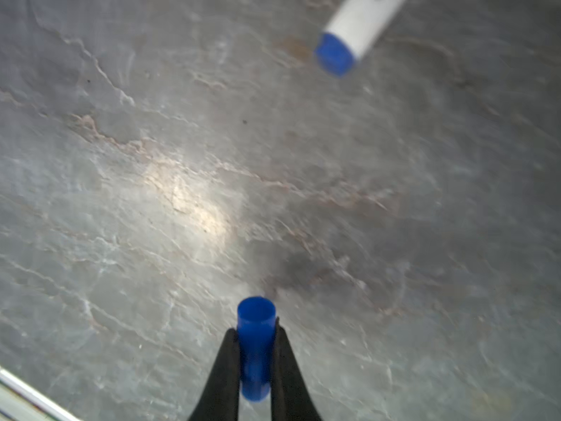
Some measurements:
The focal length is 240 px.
Give me the longest visible dimension of the short blue cylindrical pen cap at column 254, row 344. [centimetres] No need to be exact. Leave out the unit.
4

i need the depth for the short blue cylindrical pen cap at column 254, row 344
[centimetres] No need to be exact. Leave out the unit.
8

Tell me if the short blue cylindrical pen cap at column 254, row 344 is wider than 2.3 cm.
no

i need the depth for the blue end plug at column 335, row 56
[centimetres] No need to be exact. Leave out the unit.
8

